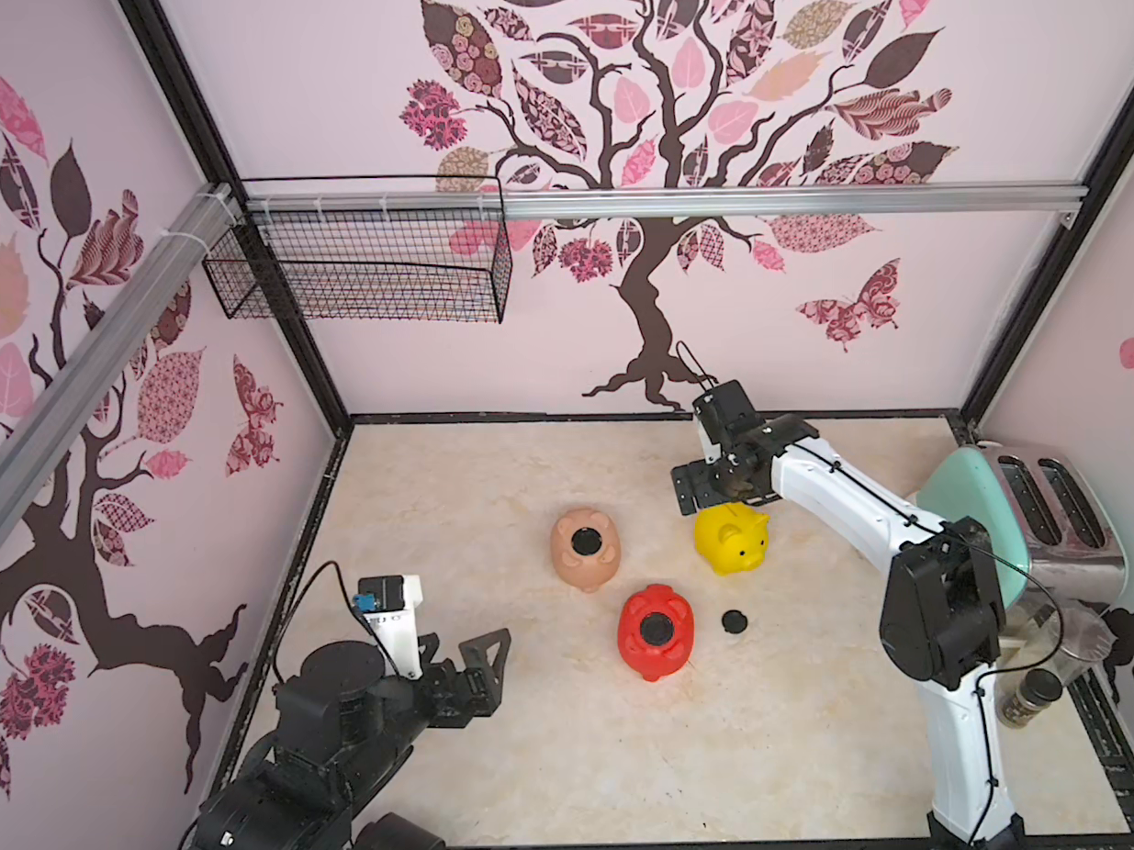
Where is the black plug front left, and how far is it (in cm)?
(586, 541), 95.1 cm
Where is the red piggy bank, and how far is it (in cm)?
(656, 628), 86.6 cm
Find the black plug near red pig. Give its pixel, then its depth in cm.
(656, 628), 86.6 cm
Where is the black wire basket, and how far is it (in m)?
(436, 269), 0.825 m
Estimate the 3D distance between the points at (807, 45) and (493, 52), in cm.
38.4
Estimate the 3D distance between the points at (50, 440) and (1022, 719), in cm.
110.8
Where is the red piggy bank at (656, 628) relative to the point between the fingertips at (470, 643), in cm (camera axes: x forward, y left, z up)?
18.3, -19.6, -2.6
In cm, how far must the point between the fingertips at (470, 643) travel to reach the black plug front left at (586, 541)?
29.7
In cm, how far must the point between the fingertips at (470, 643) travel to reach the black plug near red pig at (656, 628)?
27.0
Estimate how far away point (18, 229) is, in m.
0.615
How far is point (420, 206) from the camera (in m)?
0.918
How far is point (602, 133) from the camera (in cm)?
89.1
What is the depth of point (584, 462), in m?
1.170
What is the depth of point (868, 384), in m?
1.240
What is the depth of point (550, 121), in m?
0.877
